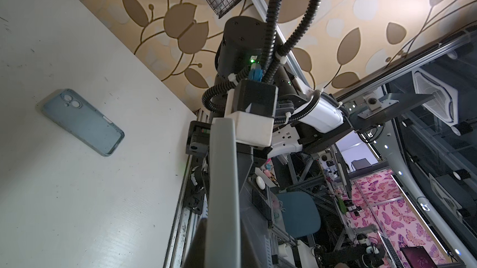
**Question:** What would you say the width of the empty blue case is?
**Answer:** 75 millimeters

**Question:** Could you estimate how far the empty blue case is from the camera?
**Answer:** 396 millimeters

